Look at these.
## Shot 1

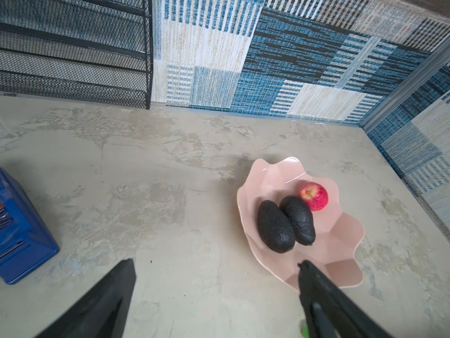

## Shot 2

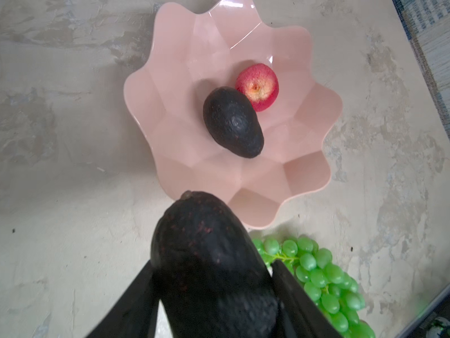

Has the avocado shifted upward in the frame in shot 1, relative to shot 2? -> no
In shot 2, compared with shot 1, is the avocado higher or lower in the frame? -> higher
